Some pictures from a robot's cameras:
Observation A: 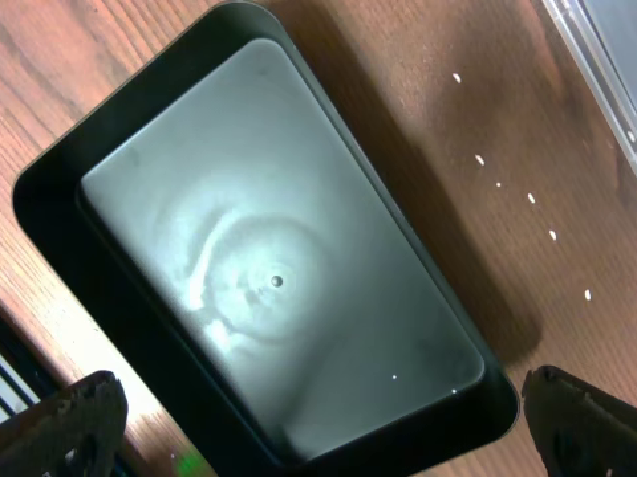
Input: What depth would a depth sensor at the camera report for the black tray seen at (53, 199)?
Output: It's about 27 centimetres away.
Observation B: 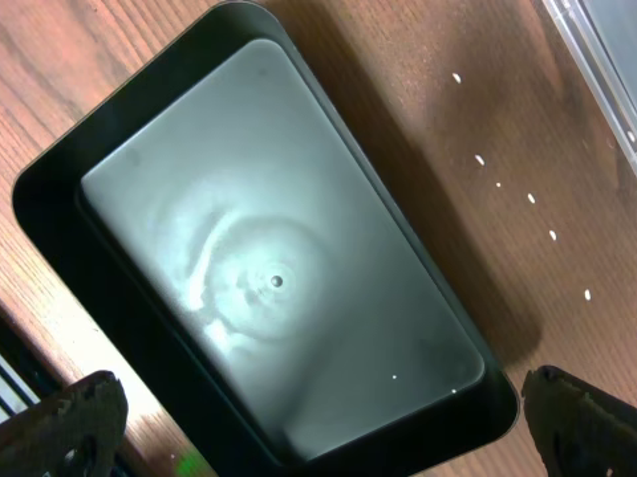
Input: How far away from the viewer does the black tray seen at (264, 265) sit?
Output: Around 27 centimetres.
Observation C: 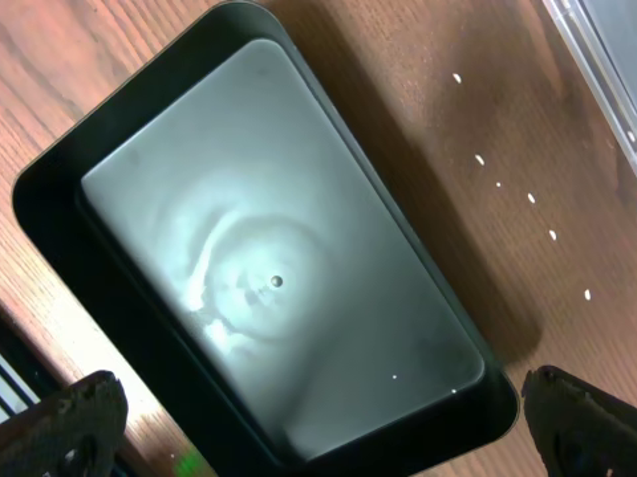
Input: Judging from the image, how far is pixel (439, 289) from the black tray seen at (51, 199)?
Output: Looks like 24 centimetres.
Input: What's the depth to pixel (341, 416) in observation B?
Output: Estimated at 29 centimetres.
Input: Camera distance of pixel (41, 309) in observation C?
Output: About 31 centimetres.
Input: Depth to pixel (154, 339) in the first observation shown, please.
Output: About 28 centimetres.
